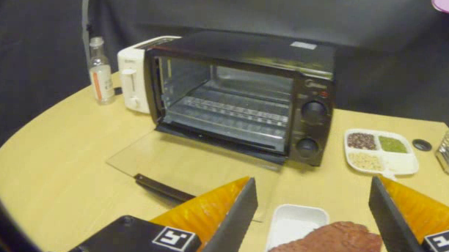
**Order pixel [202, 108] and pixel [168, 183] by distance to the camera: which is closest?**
Pixel [168, 183]

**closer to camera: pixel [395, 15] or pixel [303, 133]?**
Pixel [303, 133]

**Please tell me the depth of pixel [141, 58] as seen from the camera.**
About 486 mm

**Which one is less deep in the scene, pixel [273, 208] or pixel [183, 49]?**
Pixel [273, 208]

